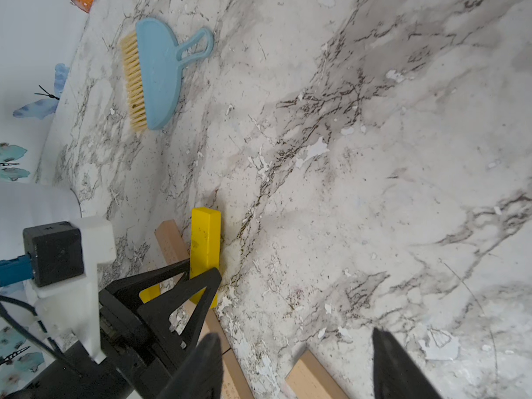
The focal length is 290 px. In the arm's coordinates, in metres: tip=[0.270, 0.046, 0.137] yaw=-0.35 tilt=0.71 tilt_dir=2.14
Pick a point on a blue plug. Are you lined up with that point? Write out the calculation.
Blue plug: at (12, 271)
Where the gripper would land if lowered vertically: (398, 253)
Error right in the image ~ -0.178 m
Error up in the image ~ -0.003 m
Image right, in the arm's axes = (cos(yaw), sin(yaw)) = (cos(-0.35), sin(-0.35)) = (0.939, -0.343)
Image up, in the arm's axes = (-sin(yaw), cos(yaw)) = (0.343, 0.939)
Move = error right * image right + error up * image up = -0.178 * (0.939, -0.343) + (-0.003) * (0.343, 0.939) = (-0.168, 0.058) m
New position = tip + move = (0.270, 0.046) + (-0.168, 0.058) = (0.102, 0.104) m
Length of the move = sqrt((-0.168)**2 + 0.058**2) = 0.178 m
Lined up (within 0.02 m)? 0.178 >= 0.02, so no
